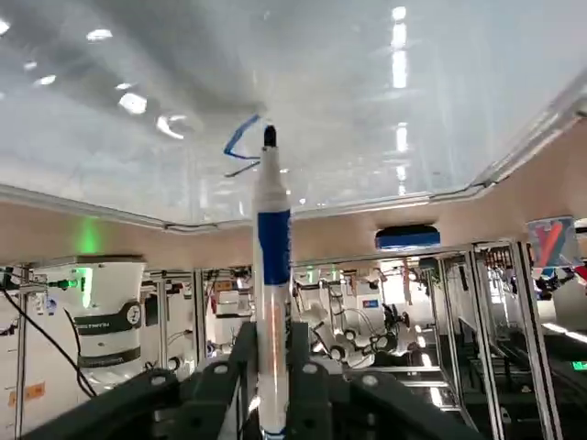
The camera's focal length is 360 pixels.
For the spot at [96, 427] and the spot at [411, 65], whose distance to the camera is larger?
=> The spot at [411, 65]
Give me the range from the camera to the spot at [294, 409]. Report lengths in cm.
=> 8.3 centimetres
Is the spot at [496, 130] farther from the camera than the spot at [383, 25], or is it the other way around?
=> The spot at [496, 130]
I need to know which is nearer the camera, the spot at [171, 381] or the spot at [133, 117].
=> The spot at [171, 381]
